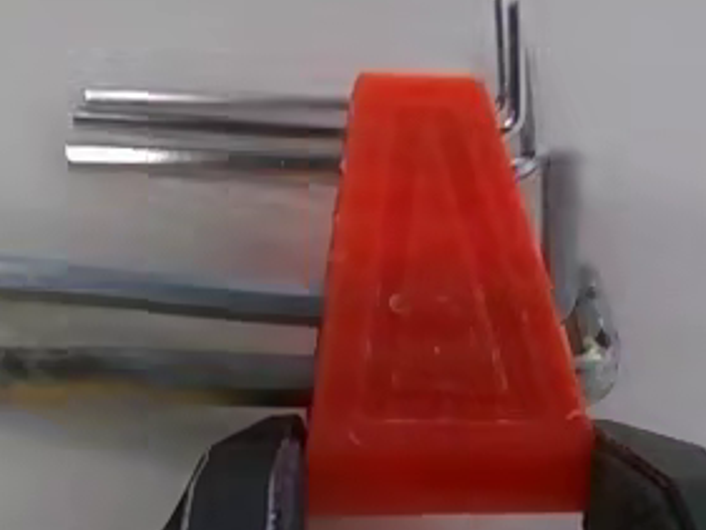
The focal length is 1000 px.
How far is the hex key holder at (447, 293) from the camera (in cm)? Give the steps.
Actual size ≈ 2.2 cm
Edge pixels: (325, 293), (551, 293)
Apparent size = 551 - 325 = 226 px
Distance = focal length * actual size / apparent size = 1000 * 2.2 / 226 = 9.7 cm
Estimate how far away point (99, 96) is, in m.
0.117
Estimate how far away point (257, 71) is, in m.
0.125
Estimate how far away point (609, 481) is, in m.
0.086
